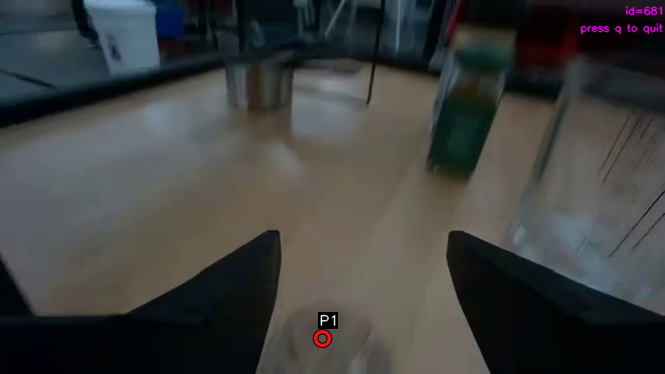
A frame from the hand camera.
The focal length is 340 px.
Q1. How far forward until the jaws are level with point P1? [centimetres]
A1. 3.2

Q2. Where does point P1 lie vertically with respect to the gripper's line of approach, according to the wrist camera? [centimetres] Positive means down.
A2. +6.7

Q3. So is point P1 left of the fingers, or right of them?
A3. left

